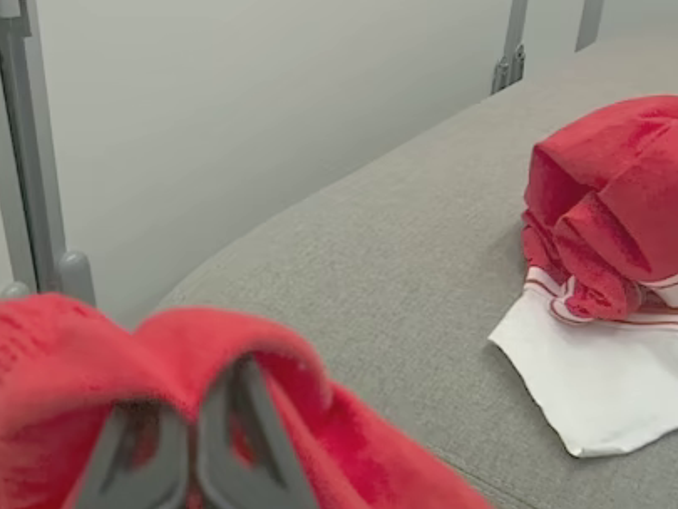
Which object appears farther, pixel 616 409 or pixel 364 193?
pixel 364 193

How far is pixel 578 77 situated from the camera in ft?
3.137

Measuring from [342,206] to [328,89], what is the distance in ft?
1.640

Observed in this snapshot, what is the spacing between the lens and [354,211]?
664mm

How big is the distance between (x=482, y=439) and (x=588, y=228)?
0.137 meters

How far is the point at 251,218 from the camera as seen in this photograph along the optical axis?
1.090 metres

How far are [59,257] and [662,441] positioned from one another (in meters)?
0.593

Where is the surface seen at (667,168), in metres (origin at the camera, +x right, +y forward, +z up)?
(0.168, 0.454, 0.044)

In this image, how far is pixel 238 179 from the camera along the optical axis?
103.8 centimetres

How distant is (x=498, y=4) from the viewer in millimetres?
1492

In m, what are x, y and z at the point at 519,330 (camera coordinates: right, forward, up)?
(0.104, 0.495, -0.045)

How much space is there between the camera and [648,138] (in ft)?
1.597

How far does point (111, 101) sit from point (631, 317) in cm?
53.9

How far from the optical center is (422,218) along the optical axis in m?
0.638

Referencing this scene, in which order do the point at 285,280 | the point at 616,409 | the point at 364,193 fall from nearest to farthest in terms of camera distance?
1. the point at 616,409
2. the point at 285,280
3. the point at 364,193

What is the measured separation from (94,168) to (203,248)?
0.751 feet

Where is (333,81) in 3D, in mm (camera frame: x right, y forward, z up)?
(-9, 1151, 238)

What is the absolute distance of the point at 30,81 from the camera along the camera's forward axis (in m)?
0.721

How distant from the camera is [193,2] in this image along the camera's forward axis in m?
0.869

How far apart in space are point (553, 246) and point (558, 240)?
3.4 cm

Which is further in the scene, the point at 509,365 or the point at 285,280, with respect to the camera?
the point at 285,280

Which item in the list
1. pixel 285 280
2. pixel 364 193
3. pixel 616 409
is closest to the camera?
pixel 616 409
